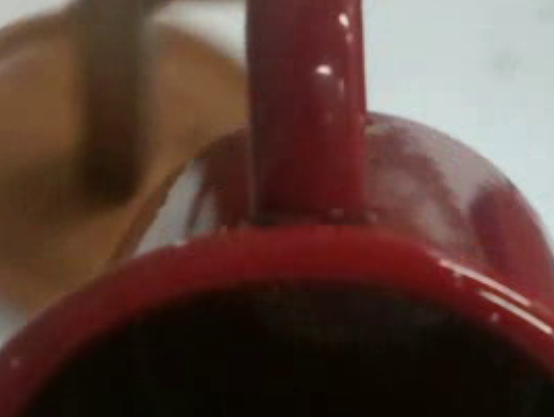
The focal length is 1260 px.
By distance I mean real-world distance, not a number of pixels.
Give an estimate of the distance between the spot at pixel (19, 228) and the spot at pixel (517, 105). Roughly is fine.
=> I get 22 cm.
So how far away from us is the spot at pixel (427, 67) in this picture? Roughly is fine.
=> It's 56 cm away.
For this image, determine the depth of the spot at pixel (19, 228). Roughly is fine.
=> I'd estimate 48 cm.
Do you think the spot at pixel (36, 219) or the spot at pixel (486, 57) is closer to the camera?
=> I'd say the spot at pixel (36, 219).
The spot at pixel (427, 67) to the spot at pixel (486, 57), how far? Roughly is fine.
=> They're about 3 cm apart.
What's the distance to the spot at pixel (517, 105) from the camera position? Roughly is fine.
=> It's roughly 55 cm from the lens.
